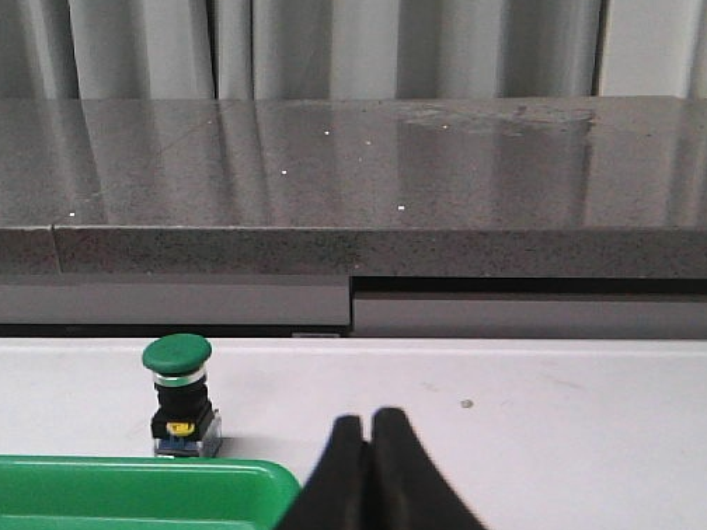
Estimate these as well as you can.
larger camera distance point [164, 236] or the green button at [181, 394]: point [164, 236]
depth of the green tray at [89, 470]: 14.7 inches
viewer distance to point [111, 471]: 14.7 inches
estimated 3D distance, the green button at [181, 394] to the green tray at [89, 470]: 2.4 inches
point [51, 42] distance from point [164, 236]: 24.0 inches
point [521, 6] z-depth: 38.0 inches
depth excess of point [51, 42] over point [139, 285]: 16.8 inches
